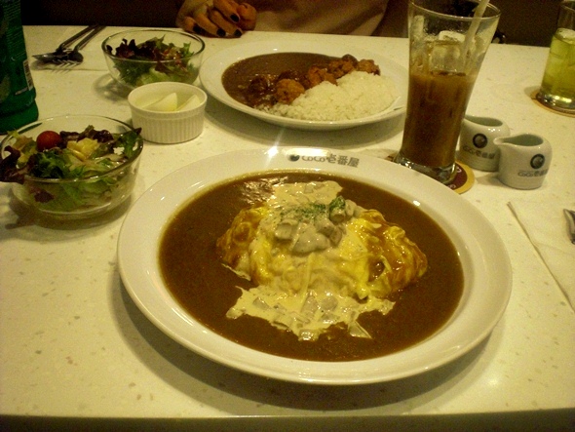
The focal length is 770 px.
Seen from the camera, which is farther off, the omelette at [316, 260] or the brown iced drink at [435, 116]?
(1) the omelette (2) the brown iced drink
2

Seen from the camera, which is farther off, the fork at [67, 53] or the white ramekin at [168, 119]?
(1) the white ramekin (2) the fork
2

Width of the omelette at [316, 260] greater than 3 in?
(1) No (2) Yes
2

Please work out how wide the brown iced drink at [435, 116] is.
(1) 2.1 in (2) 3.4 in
1

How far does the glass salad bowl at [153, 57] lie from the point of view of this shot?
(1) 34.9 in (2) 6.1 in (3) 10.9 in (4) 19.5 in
1

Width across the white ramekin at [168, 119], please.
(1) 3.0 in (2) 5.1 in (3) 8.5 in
1

